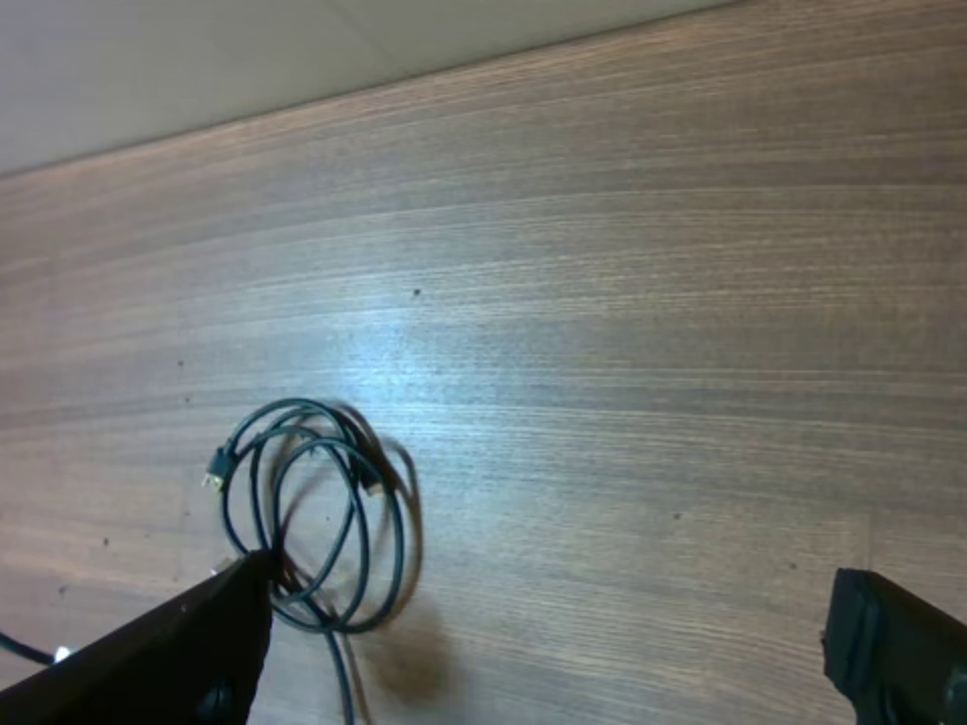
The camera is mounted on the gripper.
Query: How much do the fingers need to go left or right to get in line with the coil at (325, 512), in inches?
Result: 6.4 to the left
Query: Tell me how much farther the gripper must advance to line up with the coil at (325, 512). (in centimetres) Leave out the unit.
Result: 29.6
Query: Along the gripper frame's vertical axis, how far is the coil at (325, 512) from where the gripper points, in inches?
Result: 8.4 down
